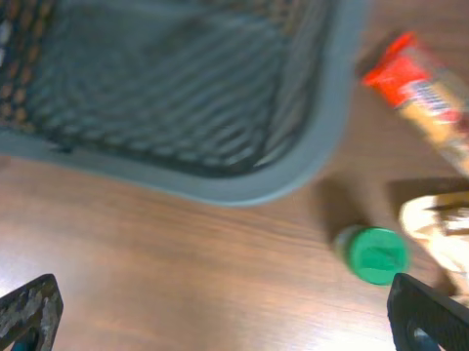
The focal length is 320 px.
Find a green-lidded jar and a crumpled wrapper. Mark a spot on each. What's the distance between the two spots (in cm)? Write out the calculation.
Green-lidded jar: at (376, 255), depth ≈ 36.1 cm
Crumpled wrapper: at (464, 234), depth ≈ 40.4 cm
Offset in the image plane ≈ 13.5 cm
Depth offset = 40.4 - 36.1 = 4.3 cm
Straight-line distance = √(offset in the image plane² + depth offset²) = √(13.5² + 4.3²) = 14.2 cm
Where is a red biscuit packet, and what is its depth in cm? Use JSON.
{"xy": [449, 108], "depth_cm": 41.7}
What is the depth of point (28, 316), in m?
0.073
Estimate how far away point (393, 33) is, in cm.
47.2
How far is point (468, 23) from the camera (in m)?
0.465
